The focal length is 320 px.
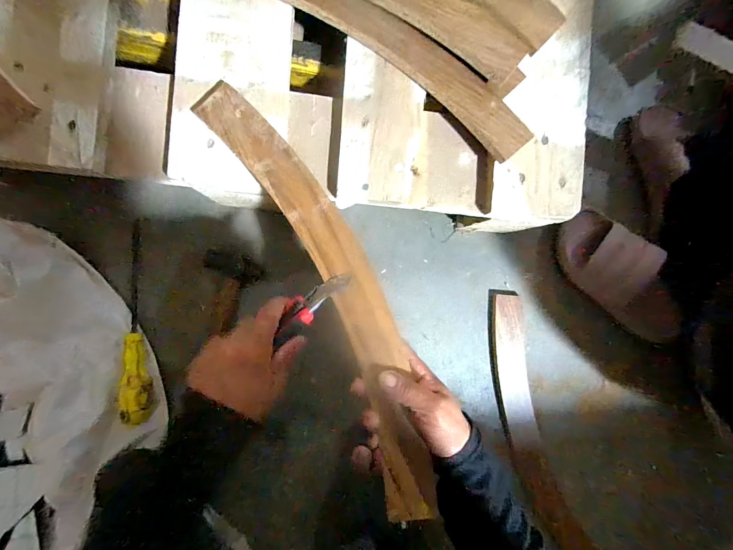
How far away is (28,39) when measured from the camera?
30.0 cm

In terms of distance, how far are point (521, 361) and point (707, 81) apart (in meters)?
0.531

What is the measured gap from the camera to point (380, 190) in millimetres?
342

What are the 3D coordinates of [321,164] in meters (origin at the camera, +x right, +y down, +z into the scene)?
(-0.050, -0.122, 0.351)

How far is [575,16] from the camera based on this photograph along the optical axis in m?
0.370

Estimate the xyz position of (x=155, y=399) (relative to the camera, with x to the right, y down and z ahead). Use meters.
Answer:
(-0.277, 0.164, 0.417)

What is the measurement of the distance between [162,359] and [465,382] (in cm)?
43.6

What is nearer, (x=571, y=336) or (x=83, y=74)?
(x=83, y=74)

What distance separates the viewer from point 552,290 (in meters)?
0.513

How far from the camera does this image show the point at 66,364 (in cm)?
40.0

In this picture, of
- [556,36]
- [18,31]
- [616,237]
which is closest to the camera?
[18,31]

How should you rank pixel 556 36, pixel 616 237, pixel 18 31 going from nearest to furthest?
1. pixel 18 31
2. pixel 556 36
3. pixel 616 237

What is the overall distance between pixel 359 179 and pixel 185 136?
0.178 metres

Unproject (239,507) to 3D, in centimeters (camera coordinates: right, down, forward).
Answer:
(-17.6, 32.2, 43.9)

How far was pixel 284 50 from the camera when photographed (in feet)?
1.109

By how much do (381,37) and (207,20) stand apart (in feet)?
0.582

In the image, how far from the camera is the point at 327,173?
1.157ft

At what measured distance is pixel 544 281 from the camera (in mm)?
516

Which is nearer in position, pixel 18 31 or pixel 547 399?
pixel 18 31

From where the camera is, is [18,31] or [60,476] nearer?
[18,31]

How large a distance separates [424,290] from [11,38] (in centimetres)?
52.4

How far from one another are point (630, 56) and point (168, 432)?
0.966 meters

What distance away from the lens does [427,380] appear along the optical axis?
298 millimetres
